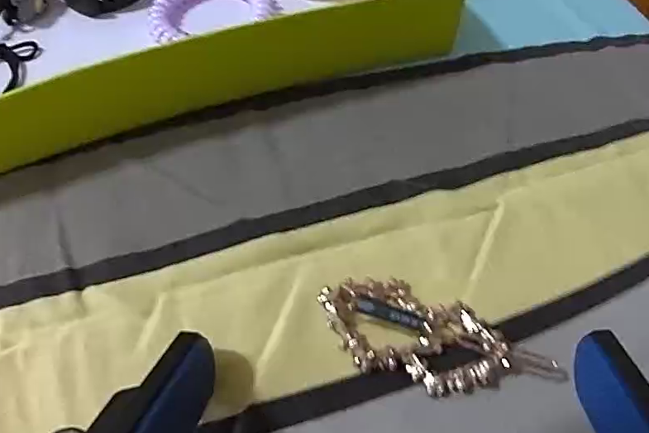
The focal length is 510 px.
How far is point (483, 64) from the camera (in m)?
0.196
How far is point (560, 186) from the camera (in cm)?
16.4
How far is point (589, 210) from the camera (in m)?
0.160
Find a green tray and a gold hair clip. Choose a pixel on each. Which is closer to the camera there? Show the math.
Green tray: pixel (136, 117), depth ~ 14.8 cm
Gold hair clip: pixel (425, 341), depth ~ 12.7 cm
Compare the depths: 12.7 < 14.8
Answer: gold hair clip
